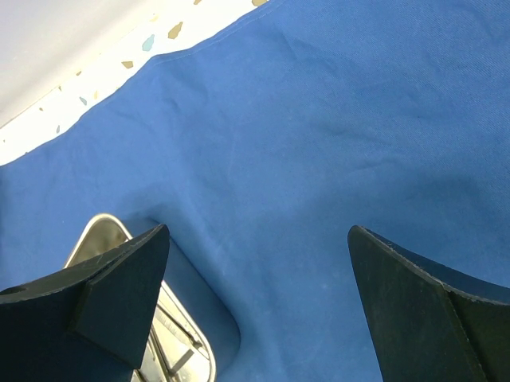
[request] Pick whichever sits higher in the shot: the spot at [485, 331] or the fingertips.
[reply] the fingertips
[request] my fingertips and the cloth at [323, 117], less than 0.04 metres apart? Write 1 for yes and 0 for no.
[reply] 0
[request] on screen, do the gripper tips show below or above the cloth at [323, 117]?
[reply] below
